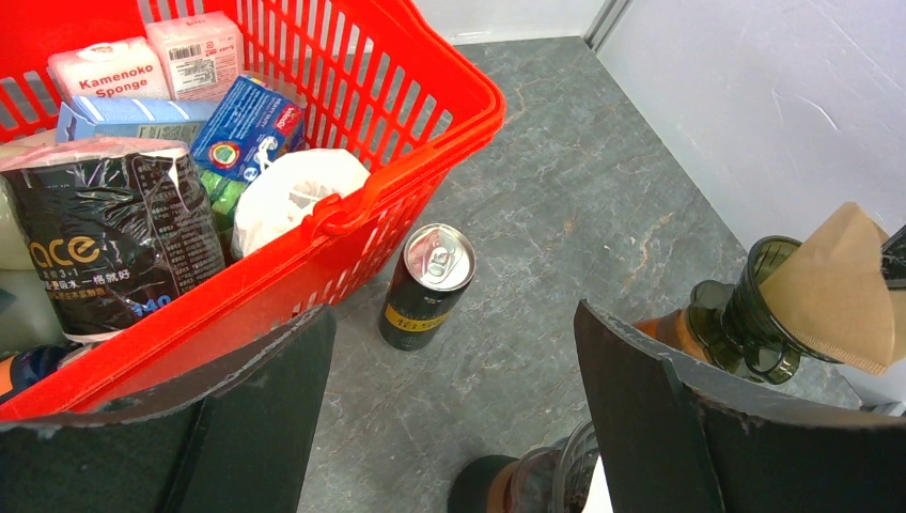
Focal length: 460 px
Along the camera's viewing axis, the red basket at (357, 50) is 0.341 meters out.
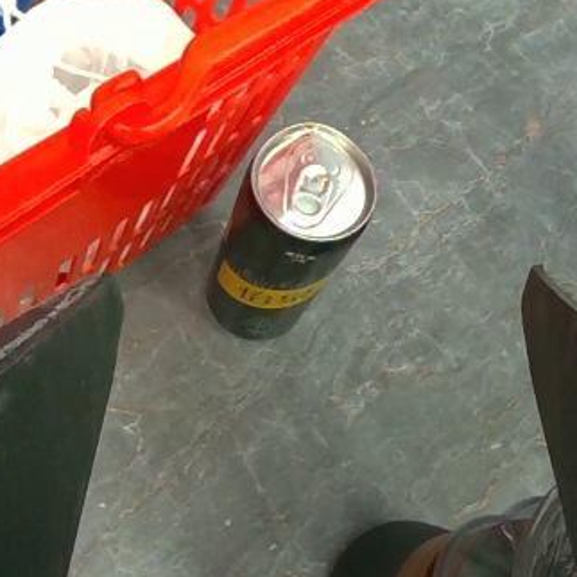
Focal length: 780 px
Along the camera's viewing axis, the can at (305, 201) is 0.318 meters out.
